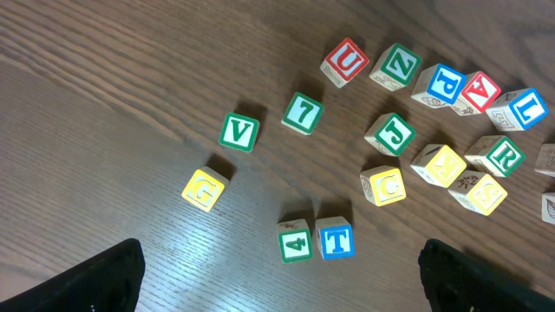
(1) which way must the B-sided cube at (477, 191) travel sideways to end up centred in the photo?
Solution: left
(2) In this photo, with respect to the B-sided cube at (477, 191), does the yellow cube at (206, 185) appear left or right?
Solution: left
